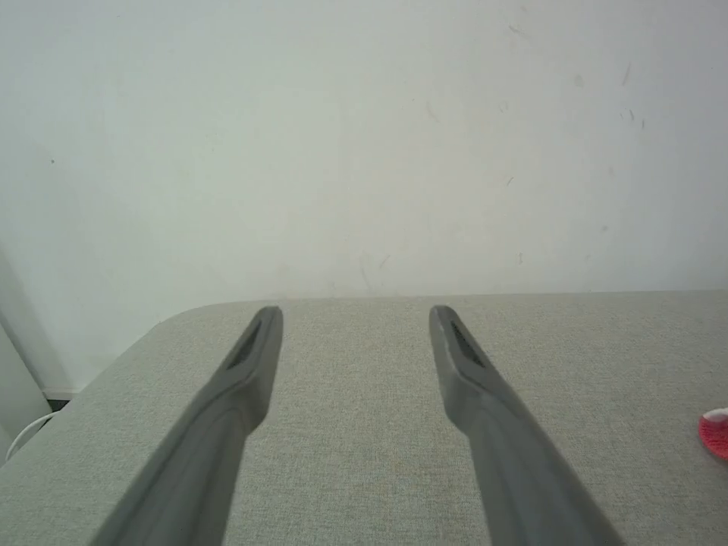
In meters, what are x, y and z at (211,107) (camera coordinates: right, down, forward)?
(-0.237, -0.256, 0.586)

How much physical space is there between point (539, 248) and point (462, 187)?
0.164 meters

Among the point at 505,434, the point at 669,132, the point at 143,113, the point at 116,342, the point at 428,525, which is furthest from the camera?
the point at 116,342

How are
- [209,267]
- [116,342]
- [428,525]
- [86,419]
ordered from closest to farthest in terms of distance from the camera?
[428,525] → [86,419] → [209,267] → [116,342]

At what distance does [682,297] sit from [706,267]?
0.778 ft

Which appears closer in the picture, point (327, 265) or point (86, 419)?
point (86, 419)

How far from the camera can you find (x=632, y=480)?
215 millimetres

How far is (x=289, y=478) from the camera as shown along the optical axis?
246mm

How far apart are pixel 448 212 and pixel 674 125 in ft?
1.097

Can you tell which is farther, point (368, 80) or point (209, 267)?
point (209, 267)

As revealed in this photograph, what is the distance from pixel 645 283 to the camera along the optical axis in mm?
604

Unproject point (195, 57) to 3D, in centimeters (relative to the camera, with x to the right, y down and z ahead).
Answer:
(-25.0, -31.9, 55.9)

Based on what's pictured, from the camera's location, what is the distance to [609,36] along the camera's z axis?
18.86 inches

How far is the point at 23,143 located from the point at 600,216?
3.226 feet

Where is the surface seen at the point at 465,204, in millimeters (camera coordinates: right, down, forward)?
(160, -109, 595)

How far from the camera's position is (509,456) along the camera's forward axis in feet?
0.207

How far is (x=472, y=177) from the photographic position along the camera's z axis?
57.7 centimetres

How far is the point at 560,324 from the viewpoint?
1.273 ft

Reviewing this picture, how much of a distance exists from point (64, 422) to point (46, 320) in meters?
0.630

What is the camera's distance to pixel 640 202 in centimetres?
55.6

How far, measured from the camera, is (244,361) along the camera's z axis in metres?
0.083

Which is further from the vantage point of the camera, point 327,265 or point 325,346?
point 327,265

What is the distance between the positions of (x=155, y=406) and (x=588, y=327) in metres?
0.432
